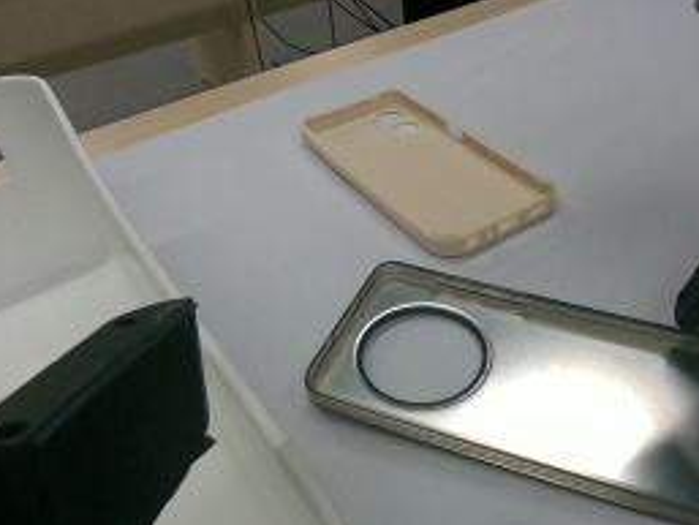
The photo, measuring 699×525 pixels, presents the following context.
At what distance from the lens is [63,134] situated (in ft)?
0.774

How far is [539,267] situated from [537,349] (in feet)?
0.169

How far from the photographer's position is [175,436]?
88mm

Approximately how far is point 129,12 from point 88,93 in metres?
0.821

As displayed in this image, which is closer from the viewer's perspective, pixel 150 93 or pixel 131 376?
pixel 131 376

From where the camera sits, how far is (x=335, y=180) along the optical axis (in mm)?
354

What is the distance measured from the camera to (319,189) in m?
0.349

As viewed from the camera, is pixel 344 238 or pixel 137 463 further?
pixel 344 238

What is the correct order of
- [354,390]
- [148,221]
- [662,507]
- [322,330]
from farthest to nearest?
[148,221], [322,330], [354,390], [662,507]

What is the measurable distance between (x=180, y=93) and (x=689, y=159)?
2.114 metres

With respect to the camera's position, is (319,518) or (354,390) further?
(354,390)

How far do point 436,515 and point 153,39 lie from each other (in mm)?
1686

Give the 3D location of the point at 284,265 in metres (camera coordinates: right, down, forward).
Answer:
(-0.031, 0.002, 0.300)

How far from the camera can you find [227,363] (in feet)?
0.376

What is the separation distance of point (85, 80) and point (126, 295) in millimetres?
2402

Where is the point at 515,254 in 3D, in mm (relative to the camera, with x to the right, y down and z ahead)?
(82, -4, 282)

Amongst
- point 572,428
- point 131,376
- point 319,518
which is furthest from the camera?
point 572,428

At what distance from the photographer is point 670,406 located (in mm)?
204

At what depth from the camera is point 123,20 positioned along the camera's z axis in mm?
1583

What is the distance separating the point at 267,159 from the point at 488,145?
0.454 ft

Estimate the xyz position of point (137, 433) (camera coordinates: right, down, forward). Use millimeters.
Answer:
(-27, 22, 78)

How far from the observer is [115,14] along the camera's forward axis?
1567 mm

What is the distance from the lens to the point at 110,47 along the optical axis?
1.601 meters
